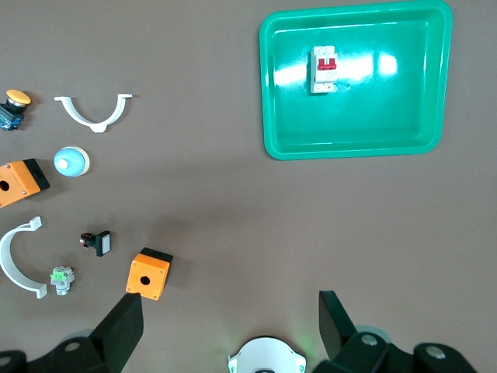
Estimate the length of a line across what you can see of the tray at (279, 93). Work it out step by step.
True size ≈ 33.6 cm
Opposite edges: (261, 84), (447, 75)
Apparent size = sqrt((447 - 261)^2 + (84 - 75)^2) = 186 px
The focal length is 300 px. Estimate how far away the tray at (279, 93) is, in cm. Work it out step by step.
Depth = focal length * true size / apparent size = 300 * 33.6 / 186 = 54.2 cm
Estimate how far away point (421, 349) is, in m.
0.098
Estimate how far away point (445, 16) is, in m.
0.513
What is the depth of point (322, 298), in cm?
13.8
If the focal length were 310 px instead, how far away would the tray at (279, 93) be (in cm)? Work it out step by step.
Depth = focal length * true size / apparent size = 310 * 33.6 / 186 = 56.0 cm
